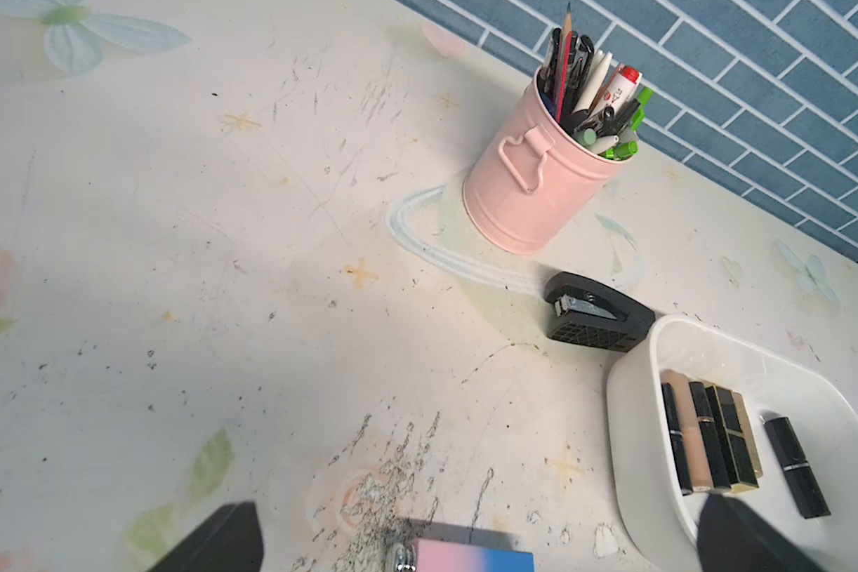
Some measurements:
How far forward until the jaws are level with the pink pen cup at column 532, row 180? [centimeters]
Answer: Around 26.3 cm forward.
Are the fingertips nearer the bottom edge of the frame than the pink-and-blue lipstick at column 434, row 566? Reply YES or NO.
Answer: NO.
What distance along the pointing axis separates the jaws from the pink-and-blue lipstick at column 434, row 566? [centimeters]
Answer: Roughly 8.2 cm.
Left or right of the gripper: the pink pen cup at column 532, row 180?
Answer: I'd say right.
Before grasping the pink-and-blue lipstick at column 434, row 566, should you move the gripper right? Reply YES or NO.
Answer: NO
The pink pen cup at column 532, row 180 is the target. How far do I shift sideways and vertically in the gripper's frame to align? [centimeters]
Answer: Shift 4.0 cm right and 3.1 cm down.
